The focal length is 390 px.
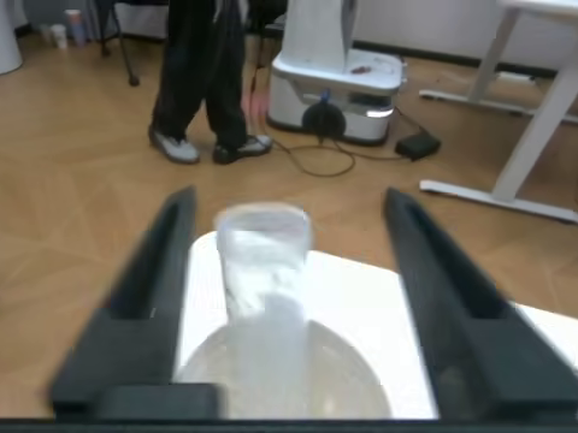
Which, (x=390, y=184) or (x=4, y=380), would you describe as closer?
(x=4, y=380)

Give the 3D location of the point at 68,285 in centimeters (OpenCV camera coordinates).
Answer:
(-64.7, 20.3, 108.7)

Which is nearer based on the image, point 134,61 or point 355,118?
point 355,118

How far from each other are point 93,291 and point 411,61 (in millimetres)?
2523

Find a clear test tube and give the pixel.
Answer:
[264, 271]

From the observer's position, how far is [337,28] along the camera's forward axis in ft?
5.180

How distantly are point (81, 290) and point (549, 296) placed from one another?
1.412 m

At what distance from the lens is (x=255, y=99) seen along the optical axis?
6.860ft

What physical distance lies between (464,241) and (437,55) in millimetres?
1948

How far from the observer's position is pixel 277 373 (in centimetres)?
14.4

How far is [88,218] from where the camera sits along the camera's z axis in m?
1.301

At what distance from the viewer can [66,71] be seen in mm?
2152

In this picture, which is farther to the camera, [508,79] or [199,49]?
[508,79]

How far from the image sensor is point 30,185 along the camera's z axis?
4.580 feet

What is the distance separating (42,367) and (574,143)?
8.006ft

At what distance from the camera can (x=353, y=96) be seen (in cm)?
172.5

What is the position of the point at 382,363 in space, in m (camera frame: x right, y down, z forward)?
(0.055, 0.088, 0.238)

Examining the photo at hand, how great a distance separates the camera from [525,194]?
1.670 m
